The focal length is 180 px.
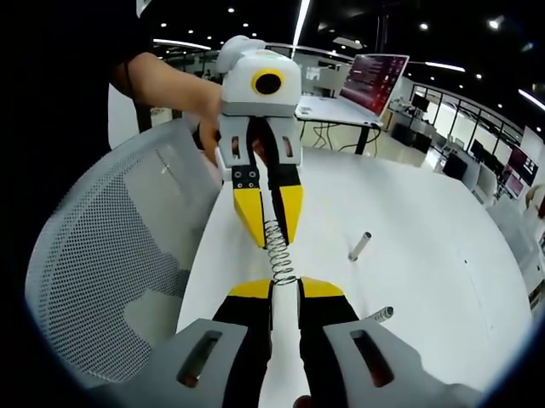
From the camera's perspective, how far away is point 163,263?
0.683 feet

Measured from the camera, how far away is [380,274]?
9.39 inches

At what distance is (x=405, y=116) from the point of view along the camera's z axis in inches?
141.30

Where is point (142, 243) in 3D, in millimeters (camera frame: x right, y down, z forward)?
(-180, 55, 183)

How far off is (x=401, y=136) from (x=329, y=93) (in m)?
2.540

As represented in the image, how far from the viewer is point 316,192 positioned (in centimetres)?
39.6

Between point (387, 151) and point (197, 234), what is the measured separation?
381.9 centimetres

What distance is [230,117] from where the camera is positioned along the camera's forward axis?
16.3 centimetres

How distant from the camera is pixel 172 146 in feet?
0.837

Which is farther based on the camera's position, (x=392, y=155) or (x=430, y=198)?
(x=392, y=155)

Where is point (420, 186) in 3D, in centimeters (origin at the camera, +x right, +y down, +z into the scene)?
(49.9, -5.3, 49.7)

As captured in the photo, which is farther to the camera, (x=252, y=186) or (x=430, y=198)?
(x=430, y=198)

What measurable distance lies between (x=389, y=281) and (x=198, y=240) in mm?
326

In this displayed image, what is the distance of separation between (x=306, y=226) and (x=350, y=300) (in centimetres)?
14.9

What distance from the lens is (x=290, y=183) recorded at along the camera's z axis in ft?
0.517

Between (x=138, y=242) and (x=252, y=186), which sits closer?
(x=252, y=186)

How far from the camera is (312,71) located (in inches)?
172.95

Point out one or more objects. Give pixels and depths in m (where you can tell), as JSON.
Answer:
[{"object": "mesh chair", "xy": [120, 246]}, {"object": "spring", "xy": [278, 250], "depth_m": 0.134}]
